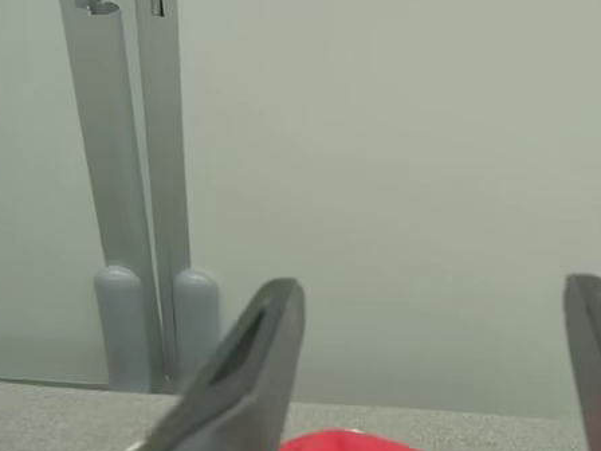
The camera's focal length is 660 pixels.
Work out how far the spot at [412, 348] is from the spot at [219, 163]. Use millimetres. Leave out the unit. 260
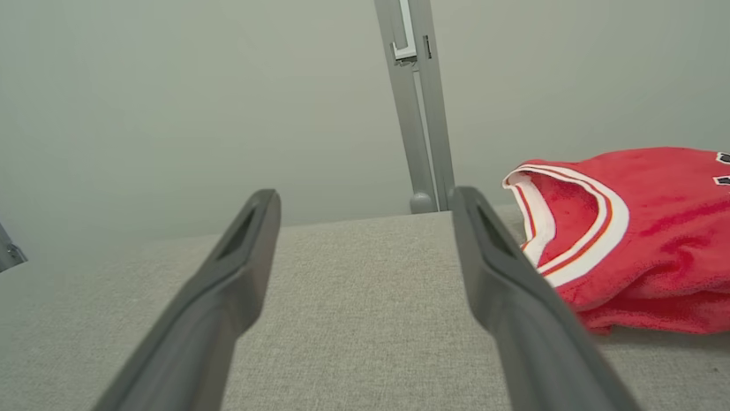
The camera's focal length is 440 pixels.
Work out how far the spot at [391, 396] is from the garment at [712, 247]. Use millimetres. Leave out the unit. 203
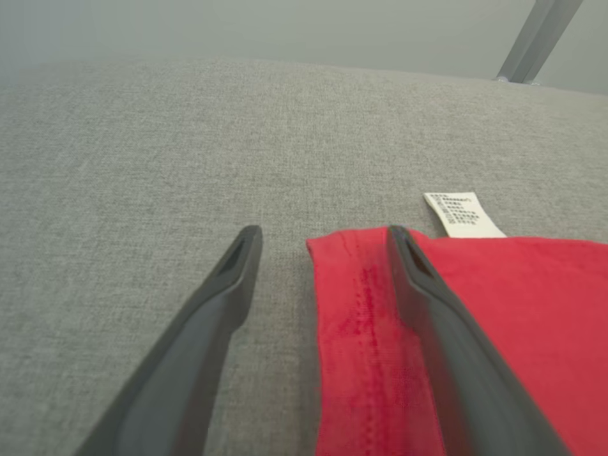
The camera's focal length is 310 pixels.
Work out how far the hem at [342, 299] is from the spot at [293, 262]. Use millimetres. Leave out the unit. 25
